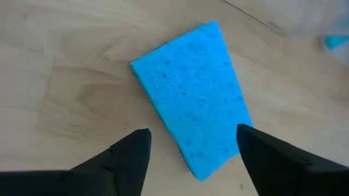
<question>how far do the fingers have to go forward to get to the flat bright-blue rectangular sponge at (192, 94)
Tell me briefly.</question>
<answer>About 0.021 m along the axis.</answer>
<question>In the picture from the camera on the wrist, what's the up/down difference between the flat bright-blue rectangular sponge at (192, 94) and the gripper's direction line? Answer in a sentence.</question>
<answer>Shift 0.017 m up to line up.</answer>
